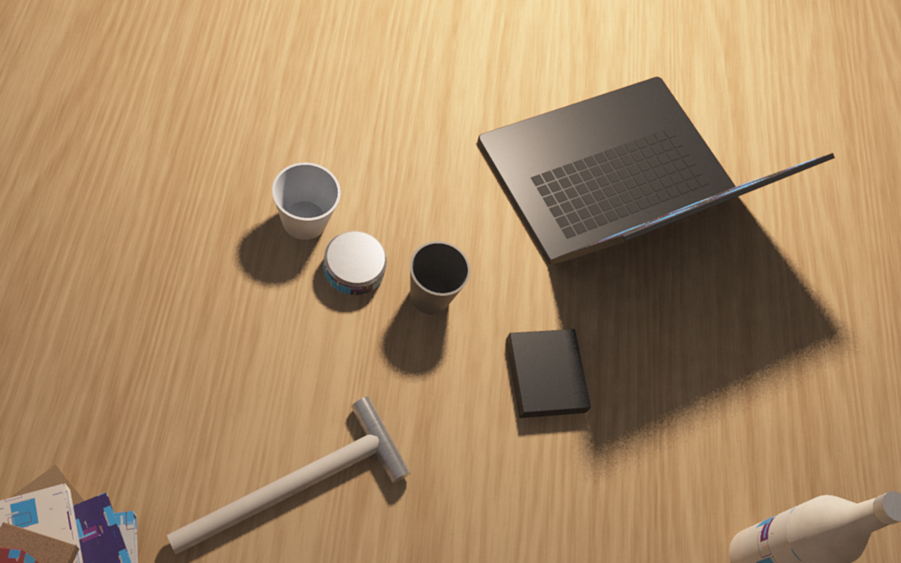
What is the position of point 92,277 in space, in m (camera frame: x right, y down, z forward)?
(-0.466, -0.005, 1.203)

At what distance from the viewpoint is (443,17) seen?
1.502 metres

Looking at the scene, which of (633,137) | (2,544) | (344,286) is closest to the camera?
(2,544)

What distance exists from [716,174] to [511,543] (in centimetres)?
66.6

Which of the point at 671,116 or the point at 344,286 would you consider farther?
the point at 671,116

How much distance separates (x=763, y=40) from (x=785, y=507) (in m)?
0.816

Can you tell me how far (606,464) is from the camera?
1212 millimetres

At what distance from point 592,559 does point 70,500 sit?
2.026 ft

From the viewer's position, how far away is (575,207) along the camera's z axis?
4.483 ft

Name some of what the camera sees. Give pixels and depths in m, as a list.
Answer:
- box (547, 373): 1.228 m
- laptop (611, 169): 1.409 m

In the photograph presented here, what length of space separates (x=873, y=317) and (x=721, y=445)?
34.4cm

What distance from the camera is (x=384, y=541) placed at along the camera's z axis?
1119 mm

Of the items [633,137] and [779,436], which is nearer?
[779,436]

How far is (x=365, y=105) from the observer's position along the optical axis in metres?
1.399

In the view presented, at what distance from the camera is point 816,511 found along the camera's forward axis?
39.97 inches

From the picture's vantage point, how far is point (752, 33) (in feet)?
5.275

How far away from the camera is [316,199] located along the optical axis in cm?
129.6

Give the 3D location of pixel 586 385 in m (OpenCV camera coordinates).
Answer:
(0.180, 0.138, 1.230)
